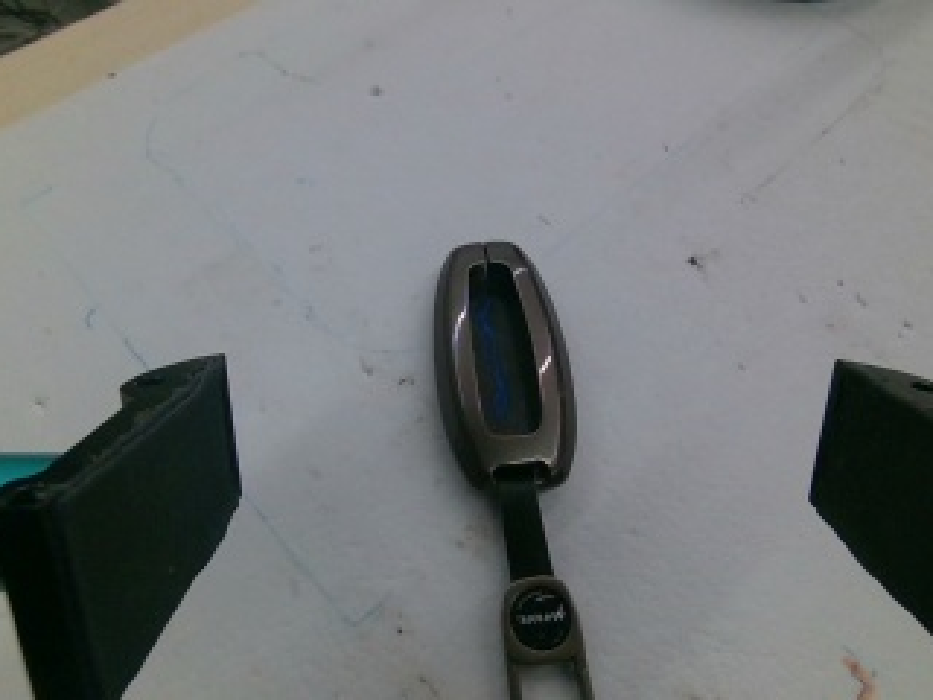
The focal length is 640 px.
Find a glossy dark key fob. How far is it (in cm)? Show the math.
Pixel: (500, 357)
Endpoints: (439, 373), (566, 359)
Size in pixels = √((566 - 439)² + (373 - 359)²) = 128 px
Real size ≈ 4.1 cm
Distance from the camera = focal length × real size / size in pixels = 640 × 4.1 / 128 = 20.5 cm
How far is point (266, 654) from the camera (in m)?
0.172
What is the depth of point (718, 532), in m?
0.187
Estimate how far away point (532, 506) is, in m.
0.180
